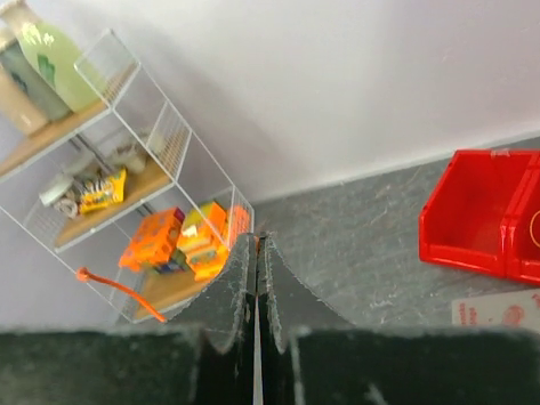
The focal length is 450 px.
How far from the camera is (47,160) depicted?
3.273 ft

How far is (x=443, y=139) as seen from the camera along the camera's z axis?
82.4 cm

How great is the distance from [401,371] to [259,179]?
0.999 meters

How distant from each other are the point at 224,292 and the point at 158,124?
0.779 meters

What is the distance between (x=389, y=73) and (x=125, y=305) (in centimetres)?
75.7

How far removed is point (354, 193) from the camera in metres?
0.878

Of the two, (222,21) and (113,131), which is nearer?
(222,21)

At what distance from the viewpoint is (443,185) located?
0.659 m

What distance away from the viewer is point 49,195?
0.815 meters

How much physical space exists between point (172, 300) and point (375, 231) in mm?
442

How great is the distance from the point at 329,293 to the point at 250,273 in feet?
2.104

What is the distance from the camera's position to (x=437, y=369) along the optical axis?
0.033 m

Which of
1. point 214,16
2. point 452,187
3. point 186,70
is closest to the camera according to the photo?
point 452,187

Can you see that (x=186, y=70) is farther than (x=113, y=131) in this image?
No

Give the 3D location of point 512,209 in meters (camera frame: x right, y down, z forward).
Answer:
(0.302, 0.008, 0.559)

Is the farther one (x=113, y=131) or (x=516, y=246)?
(x=113, y=131)

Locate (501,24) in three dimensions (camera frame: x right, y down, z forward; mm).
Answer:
(346, -266, 659)

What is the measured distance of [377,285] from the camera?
0.690 metres

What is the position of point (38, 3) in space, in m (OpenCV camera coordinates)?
(-0.458, -0.392, 0.857)

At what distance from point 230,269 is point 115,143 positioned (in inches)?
35.80

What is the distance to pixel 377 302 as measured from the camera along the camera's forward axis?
66.7 cm

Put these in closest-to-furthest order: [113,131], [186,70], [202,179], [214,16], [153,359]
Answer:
[153,359] → [214,16] → [186,70] → [113,131] → [202,179]

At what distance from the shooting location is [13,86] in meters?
0.774
